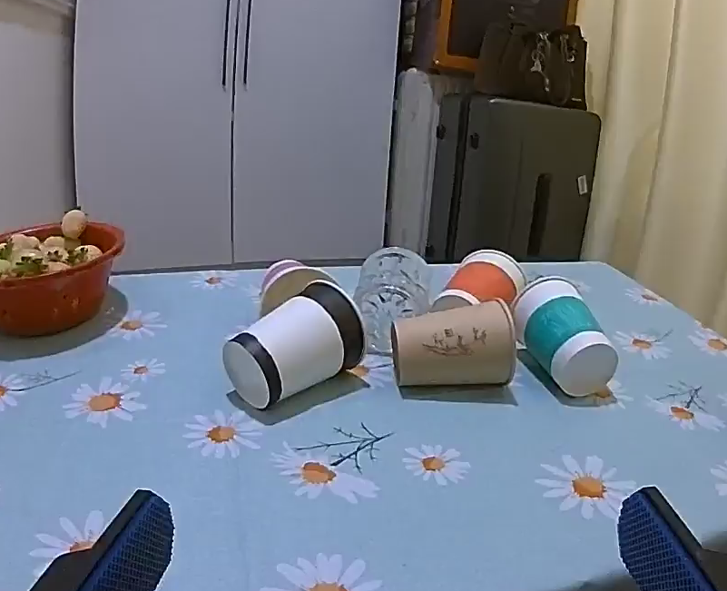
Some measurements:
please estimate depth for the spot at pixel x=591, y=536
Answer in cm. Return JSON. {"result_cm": 28.6}
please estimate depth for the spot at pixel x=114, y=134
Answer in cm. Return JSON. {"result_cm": 156.8}
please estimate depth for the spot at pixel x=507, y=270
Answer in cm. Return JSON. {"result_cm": 52.9}
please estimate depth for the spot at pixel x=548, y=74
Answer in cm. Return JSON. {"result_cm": 132.1}
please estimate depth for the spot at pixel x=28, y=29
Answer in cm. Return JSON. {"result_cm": 110.8}
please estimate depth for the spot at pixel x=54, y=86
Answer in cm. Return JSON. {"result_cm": 138.5}
